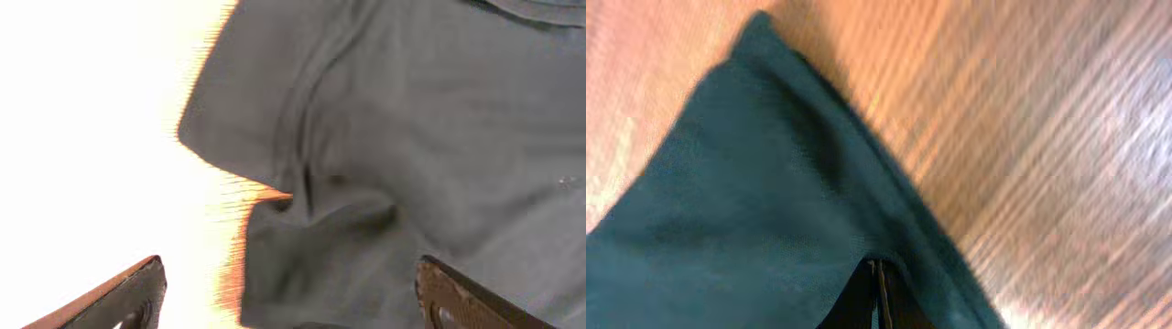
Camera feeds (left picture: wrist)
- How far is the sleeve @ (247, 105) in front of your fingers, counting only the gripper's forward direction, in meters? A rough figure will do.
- 0.11m.
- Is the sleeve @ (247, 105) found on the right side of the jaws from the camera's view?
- No.
